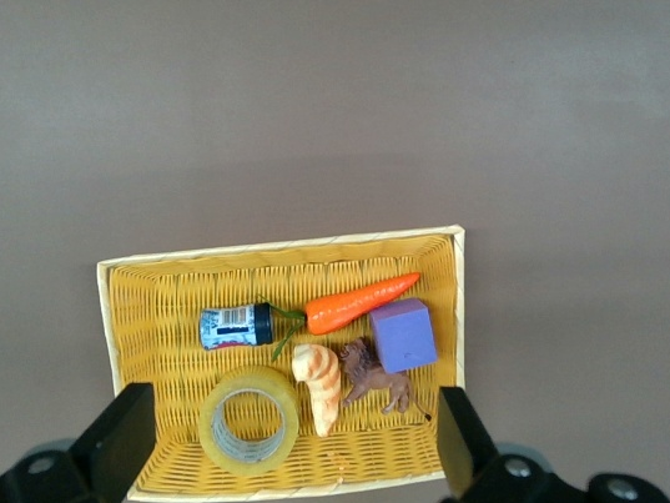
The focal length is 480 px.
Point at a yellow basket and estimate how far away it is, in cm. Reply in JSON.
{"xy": [152, 295], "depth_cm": 56.2}
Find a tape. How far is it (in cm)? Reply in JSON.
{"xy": [242, 457], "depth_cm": 54.3}
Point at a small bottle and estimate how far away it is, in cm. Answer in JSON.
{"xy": [236, 326], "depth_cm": 53.0}
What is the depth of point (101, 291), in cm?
50.4
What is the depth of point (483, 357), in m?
0.60
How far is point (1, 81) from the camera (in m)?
0.53
